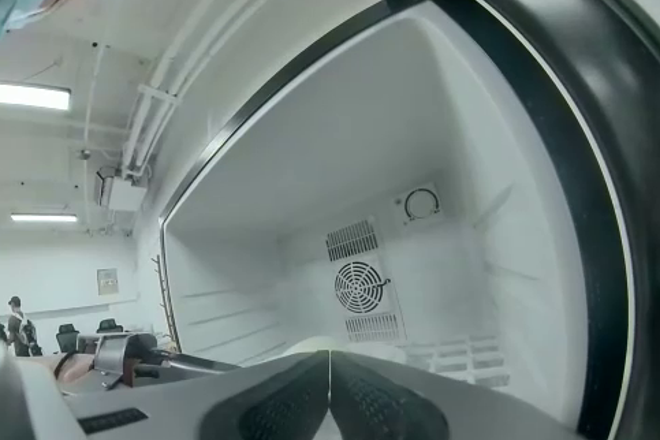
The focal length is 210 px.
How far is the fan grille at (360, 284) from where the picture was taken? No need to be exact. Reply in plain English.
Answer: The camera is separated from the fan grille at (360, 284) by 30 centimeters.
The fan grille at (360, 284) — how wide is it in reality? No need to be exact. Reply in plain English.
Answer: The fan grille at (360, 284) is roughly 8 centimeters across.
